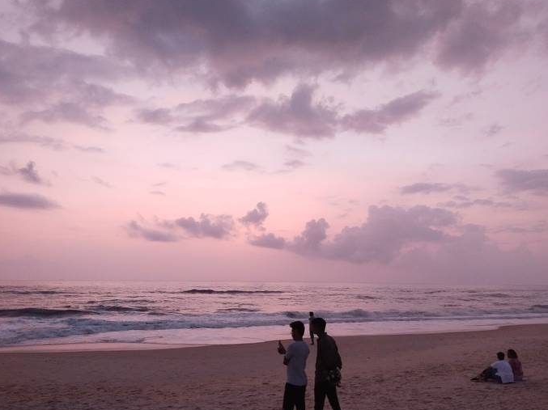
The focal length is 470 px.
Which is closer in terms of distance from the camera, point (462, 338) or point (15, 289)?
point (462, 338)

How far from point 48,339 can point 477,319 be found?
104ft

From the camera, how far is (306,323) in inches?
1331

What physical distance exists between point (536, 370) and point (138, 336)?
697 inches

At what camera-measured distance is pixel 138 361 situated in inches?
618

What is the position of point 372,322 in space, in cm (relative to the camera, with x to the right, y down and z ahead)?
(722, 861, 3460)

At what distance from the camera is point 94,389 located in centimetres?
1138

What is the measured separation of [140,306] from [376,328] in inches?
1033

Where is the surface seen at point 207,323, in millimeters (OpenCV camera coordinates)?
(-4449, 7930, 31564)

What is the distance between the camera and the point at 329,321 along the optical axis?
1377 inches

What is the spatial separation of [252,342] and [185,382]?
9686 millimetres

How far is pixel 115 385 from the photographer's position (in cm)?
1190

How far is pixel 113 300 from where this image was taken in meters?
54.3

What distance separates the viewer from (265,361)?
16.2 m

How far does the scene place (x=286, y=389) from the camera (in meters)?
6.79

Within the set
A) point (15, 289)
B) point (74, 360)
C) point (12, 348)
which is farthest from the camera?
point (15, 289)

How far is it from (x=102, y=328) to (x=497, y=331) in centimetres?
2237

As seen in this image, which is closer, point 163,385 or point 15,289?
point 163,385

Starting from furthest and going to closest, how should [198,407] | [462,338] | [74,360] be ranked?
[462,338]
[74,360]
[198,407]

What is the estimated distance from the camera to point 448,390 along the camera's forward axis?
11039 mm

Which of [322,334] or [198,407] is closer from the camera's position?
[322,334]

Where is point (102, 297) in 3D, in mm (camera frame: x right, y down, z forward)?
(-21691, 11693, 59412)

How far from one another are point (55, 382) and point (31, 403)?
7.86 ft
